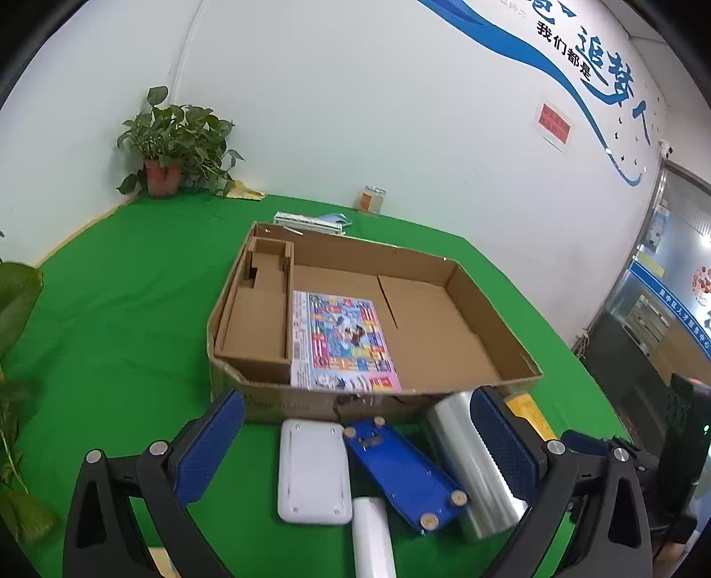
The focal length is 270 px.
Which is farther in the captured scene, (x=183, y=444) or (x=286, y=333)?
(x=286, y=333)

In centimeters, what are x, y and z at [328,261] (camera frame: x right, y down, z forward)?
(-6.0, -9.5, 59.0)

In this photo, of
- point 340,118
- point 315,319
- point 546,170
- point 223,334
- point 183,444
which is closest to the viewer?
point 183,444

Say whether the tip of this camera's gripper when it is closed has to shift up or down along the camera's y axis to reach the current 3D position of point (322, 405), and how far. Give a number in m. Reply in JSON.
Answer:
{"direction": "down", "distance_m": 0.075}

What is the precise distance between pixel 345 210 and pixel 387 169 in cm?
23.7

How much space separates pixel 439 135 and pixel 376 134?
0.864 ft

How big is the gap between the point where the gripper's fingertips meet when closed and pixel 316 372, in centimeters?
20.4

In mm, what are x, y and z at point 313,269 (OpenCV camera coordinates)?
(-93, -76, 578)

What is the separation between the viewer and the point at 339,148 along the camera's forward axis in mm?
896

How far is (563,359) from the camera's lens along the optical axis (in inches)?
23.15

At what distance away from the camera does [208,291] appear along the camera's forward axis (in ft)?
1.47

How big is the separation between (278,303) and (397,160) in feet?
2.79

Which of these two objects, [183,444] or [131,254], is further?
[131,254]

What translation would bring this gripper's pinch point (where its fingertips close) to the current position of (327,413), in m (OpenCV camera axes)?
(-0.032, 0.087, 0.160)

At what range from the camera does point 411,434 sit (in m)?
0.32

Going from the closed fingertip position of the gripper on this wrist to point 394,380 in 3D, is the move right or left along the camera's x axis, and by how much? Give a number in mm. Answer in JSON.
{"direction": "right", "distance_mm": 51}

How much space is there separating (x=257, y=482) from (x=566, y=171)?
1.80 m

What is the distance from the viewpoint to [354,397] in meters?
0.28

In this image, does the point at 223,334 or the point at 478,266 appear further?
the point at 478,266

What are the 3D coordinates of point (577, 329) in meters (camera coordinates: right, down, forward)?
(2.196, 0.241, 2.041)

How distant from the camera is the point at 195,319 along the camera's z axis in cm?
38.6

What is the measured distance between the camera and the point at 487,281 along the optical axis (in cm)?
84.3

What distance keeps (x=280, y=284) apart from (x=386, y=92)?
861 mm

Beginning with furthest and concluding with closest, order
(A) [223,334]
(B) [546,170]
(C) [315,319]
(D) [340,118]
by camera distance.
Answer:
1. (B) [546,170]
2. (D) [340,118]
3. (C) [315,319]
4. (A) [223,334]

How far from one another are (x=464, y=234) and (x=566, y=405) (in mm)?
958

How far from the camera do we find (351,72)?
713 millimetres

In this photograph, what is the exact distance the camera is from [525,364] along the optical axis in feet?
1.28
